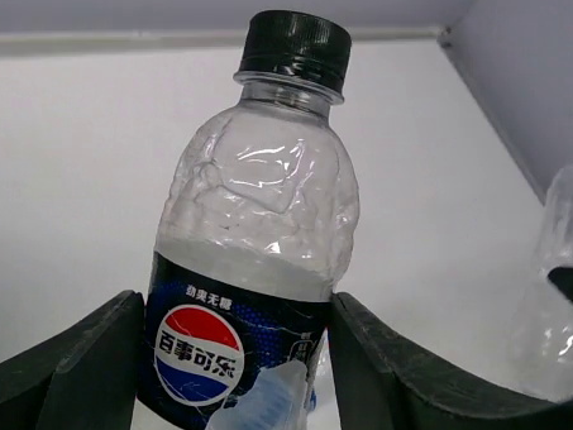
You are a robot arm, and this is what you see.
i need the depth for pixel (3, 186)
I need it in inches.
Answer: 18.9 inches
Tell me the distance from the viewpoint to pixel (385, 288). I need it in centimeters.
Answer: 57.4 centimeters
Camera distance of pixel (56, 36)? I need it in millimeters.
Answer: 605 millimeters
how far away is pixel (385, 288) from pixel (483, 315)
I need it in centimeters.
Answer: 13.3 centimeters
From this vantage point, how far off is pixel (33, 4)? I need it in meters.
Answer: 0.572 meters
